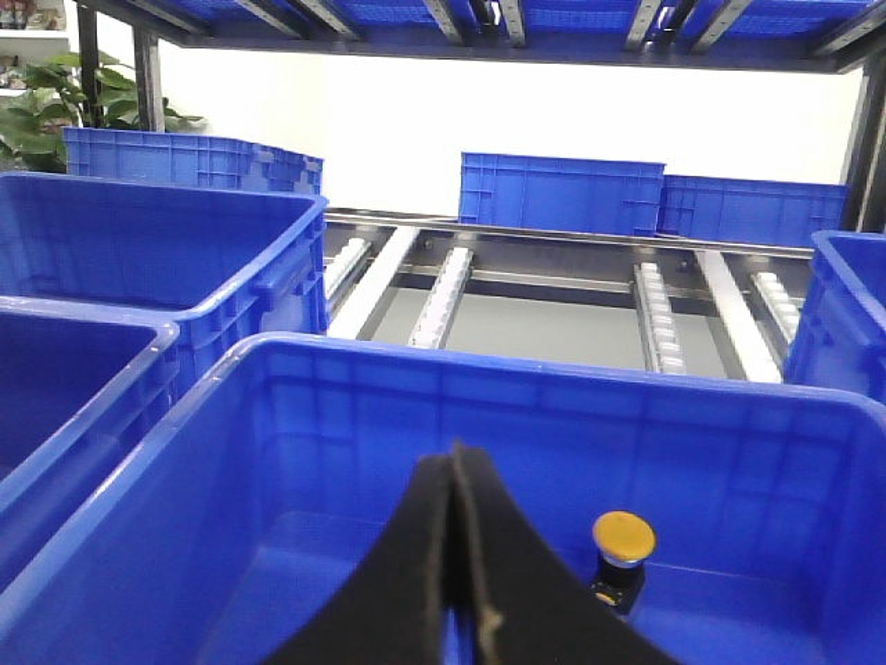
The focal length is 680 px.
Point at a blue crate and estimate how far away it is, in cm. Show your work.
Pixel: (188, 160)
Opposite edges: (66, 149), (320, 172)
Apparent span = sqrt((320 - 66)^2 + (172 - 149)^2) = 255 px
True span ≈ 62.7 cm
Depth = focal length * true span / apparent span = 680 * 62.7 / 255 = 167.2 cm
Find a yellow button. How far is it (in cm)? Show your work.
Pixel: (623, 534)
Opposite edges: (593, 536), (654, 536)
Apparent span = 654 - 593 = 61 px
True span ≈ 3.8 cm
Depth = focal length * true span / apparent span = 680 * 3.8 / 61 = 42.4 cm
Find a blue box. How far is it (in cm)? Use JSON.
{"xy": [702, 208], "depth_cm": 157.2}
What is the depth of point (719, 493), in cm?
46.5
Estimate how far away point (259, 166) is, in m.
1.652
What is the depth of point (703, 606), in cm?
47.1
